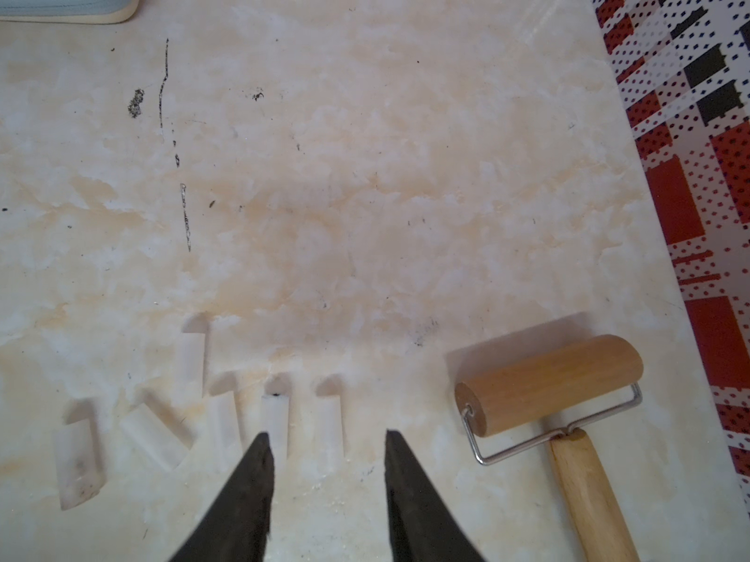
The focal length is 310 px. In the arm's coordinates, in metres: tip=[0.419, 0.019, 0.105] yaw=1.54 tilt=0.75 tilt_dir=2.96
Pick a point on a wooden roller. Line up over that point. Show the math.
Wooden roller: pixel (547, 384)
Going straight down, the gripper lands at: (308, 416)
Error right in the picture ≈ 0.130 m
Error up in the picture ≈ 0.018 m
Picture right, in the arm's axes = (cos(yaw), sin(yaw)) = (cos(1.54), sin(1.54)) = (0.031, 1.000)
Picture up, in the arm's axes = (-sin(yaw), cos(yaw)) = (-1.000, 0.031)
Move = error right * picture right + error up * picture up = 0.130 * (0.031, 1.000) + 0.018 * (-1.000, 0.031) = (-0.014, 0.131) m
Goal = tip + move = (0.419, 0.019) + (-0.014, 0.131) = (0.405, 0.150) m
Distance to move = sqrt((-0.014)^2 + 0.131^2) = 0.132 m
Already lined up (within 0.02 m)? 0.132 >= 0.02, so no
